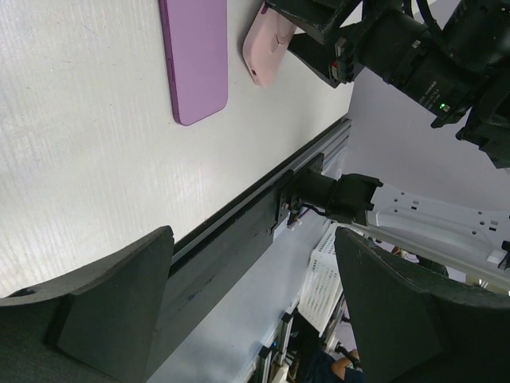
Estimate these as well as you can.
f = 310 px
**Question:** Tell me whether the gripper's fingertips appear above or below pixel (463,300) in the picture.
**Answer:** Above

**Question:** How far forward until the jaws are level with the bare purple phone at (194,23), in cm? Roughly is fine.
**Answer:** 18 cm

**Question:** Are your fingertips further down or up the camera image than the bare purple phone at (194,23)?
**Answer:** Down

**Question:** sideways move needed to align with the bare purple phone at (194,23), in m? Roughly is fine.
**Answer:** Left: 0.05 m

